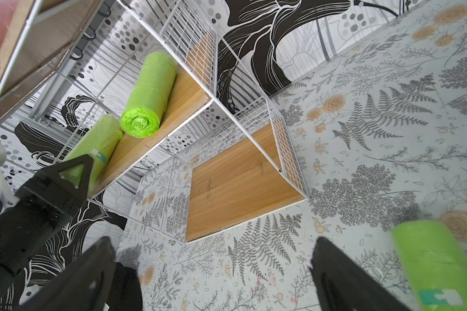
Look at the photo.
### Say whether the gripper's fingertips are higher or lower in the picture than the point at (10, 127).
lower

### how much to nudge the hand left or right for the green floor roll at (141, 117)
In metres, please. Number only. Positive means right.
-0.089

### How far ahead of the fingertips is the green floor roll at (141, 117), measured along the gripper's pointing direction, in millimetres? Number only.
166

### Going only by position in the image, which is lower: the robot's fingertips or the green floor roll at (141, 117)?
the robot's fingertips

